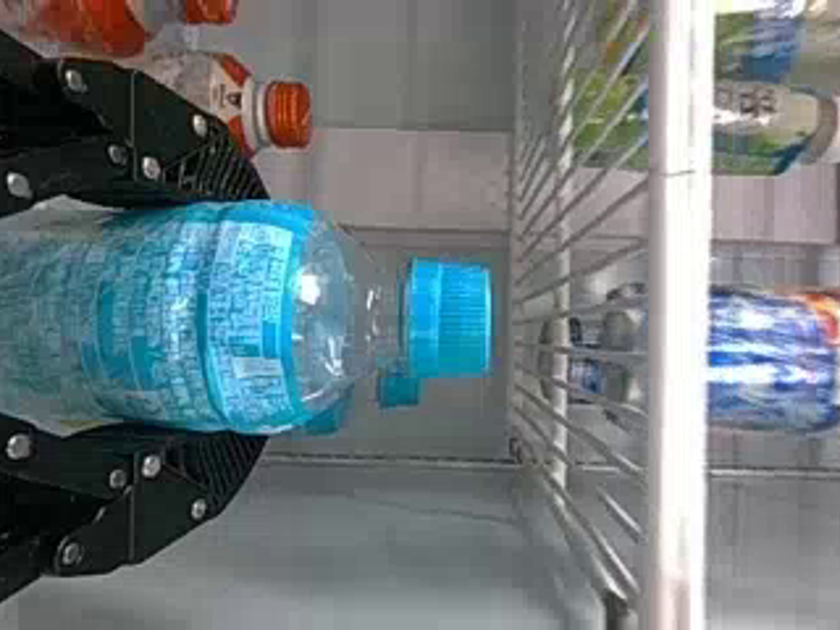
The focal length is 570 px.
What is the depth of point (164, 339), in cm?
13.2
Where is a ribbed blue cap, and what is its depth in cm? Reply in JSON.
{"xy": [447, 324], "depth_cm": 15.2}
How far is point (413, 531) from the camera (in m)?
0.291
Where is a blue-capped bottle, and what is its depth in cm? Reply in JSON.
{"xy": [200, 318], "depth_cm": 13.2}
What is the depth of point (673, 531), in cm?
13.6
